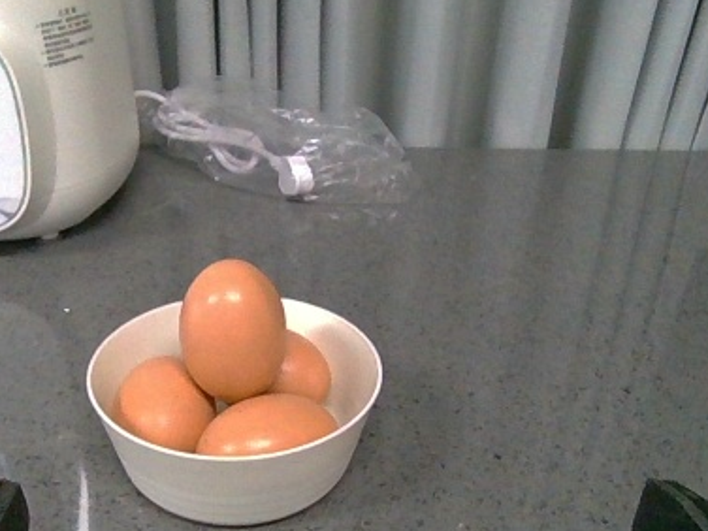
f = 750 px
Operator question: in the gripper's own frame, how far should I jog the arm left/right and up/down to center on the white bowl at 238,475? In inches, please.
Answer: 0.6 inches to the left, then 4.1 inches down
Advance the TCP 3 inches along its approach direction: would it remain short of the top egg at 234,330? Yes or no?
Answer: Yes
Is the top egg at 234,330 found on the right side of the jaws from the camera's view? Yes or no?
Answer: No
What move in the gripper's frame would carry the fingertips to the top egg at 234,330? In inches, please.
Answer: 0.6 inches to the left, then 2.8 inches down, then 6.7 inches forward
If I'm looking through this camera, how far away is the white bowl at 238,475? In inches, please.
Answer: 10.3 inches
